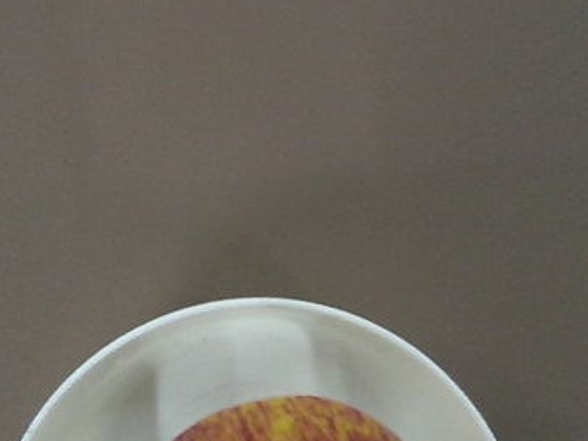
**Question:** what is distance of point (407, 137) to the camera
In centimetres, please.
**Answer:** Point (407, 137) sits about 23.3 centimetres away.

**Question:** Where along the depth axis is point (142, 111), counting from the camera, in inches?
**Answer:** About 8.9 inches from the camera.

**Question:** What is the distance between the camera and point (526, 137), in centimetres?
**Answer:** About 23.5 centimetres.

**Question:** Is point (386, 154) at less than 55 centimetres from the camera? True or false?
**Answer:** true

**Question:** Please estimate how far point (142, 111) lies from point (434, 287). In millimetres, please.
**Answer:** About 98 millimetres, straight-line.

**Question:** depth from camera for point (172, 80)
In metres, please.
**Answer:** 0.227 metres.

